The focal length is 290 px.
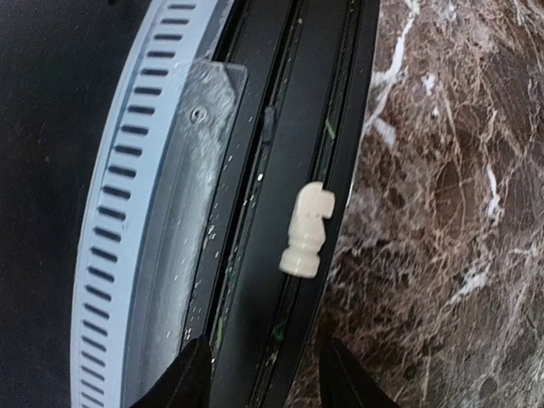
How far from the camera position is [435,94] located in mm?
128

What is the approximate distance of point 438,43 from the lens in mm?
128

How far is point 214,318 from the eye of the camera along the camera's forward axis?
0.130m

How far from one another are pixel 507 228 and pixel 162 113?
0.194 m

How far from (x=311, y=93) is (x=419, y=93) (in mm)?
58

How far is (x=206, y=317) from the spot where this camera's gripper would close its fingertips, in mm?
46

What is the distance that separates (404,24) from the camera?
0.130m

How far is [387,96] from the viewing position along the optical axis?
12.9 cm

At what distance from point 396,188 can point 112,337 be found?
164 millimetres

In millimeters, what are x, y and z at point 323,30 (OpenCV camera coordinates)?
(31, -91, 131)

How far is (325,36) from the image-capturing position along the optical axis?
13.1 centimetres

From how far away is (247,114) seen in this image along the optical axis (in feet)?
0.430

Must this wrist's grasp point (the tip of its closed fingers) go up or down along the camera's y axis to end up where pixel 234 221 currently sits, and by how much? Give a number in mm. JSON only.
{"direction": "up", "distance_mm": 44}

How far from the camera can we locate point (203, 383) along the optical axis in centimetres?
8.8

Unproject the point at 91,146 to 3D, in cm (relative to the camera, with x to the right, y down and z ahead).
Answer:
(-9.2, -3.1, 13.5)

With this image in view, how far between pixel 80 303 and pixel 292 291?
11.6cm

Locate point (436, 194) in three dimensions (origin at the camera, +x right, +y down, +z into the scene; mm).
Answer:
(85, -5, 126)

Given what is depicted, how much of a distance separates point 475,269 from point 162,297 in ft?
0.528

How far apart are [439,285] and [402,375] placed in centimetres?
5.2

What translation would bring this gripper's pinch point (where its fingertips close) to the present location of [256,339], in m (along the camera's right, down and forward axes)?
(-0.004, 0.012, 0.035)

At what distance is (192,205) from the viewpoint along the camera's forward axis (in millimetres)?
130

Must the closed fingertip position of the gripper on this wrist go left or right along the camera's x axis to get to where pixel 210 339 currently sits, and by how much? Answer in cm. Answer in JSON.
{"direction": "left", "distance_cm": 2.7}
